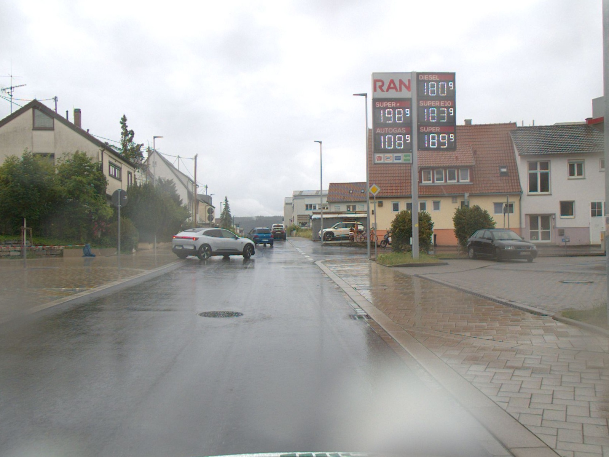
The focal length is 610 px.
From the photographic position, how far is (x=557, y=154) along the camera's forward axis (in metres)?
47.5

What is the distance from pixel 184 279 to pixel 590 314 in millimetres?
23059

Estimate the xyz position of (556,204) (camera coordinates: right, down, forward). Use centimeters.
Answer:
(1935, -176, 4744)

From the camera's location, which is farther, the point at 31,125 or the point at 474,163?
the point at 474,163

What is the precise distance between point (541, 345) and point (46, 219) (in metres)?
36.2

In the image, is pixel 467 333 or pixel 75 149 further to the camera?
pixel 75 149

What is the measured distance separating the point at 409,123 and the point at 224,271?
1219cm

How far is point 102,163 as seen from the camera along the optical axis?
39.2 metres

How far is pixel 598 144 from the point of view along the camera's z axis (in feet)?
156

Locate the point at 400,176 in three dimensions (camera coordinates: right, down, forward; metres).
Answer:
(7.86, -4.04, 50.32)

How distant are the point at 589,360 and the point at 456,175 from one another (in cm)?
4345

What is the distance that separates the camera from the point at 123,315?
10.8m

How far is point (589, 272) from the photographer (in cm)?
1903

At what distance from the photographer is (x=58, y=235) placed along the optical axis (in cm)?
3776

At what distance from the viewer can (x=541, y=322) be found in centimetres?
955

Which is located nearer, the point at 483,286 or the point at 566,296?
the point at 566,296

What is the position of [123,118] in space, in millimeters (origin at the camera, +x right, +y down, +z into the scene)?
(-17600, -10212, 59431)

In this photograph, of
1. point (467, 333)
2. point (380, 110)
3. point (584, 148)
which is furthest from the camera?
point (584, 148)

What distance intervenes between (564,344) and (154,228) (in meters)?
38.7

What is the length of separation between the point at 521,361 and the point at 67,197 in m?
34.7

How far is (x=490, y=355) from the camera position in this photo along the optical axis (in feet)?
24.2

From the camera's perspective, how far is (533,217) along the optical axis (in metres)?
48.1

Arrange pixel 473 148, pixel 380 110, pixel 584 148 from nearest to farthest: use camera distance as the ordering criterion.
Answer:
pixel 380 110
pixel 584 148
pixel 473 148
